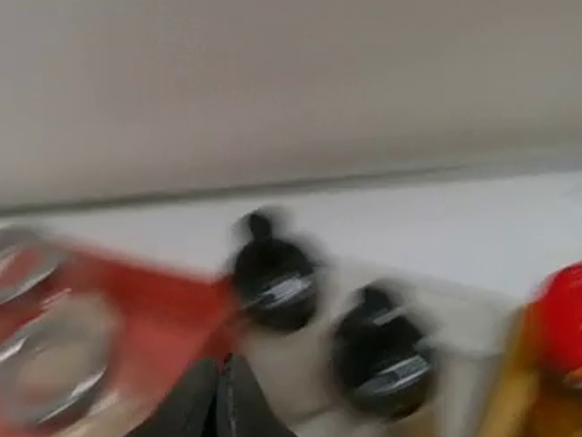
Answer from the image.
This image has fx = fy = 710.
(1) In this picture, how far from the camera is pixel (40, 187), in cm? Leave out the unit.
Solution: 65.3
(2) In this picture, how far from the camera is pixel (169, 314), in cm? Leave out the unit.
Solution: 50.2
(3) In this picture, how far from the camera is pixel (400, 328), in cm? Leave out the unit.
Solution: 32.6
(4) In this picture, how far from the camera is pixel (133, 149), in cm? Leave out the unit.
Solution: 61.7
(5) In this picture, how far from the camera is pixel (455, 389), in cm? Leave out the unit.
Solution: 42.6
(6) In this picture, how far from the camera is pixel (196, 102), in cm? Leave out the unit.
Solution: 57.9
